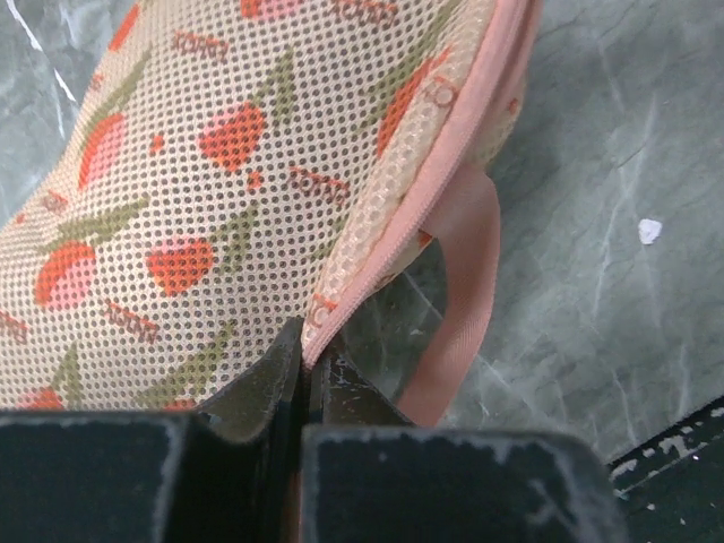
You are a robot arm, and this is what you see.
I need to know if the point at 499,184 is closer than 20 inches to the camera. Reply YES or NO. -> YES.
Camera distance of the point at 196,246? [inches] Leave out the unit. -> 5.9
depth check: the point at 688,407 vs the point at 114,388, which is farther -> point at 688,407
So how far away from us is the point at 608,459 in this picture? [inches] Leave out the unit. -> 8.2
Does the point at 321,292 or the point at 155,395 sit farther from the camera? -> point at 155,395
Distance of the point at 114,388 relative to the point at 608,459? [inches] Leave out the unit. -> 7.7
